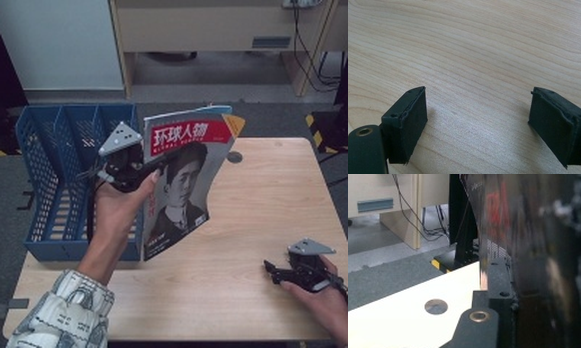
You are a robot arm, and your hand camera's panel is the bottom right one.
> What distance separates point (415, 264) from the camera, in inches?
68.5 inches
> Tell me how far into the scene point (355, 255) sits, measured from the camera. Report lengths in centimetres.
175.9 centimetres
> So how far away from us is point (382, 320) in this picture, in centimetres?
48.2 centimetres
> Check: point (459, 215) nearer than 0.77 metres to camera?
no
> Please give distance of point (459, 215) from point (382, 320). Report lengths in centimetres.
122.1 centimetres
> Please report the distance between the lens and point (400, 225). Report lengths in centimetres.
196.6 centimetres
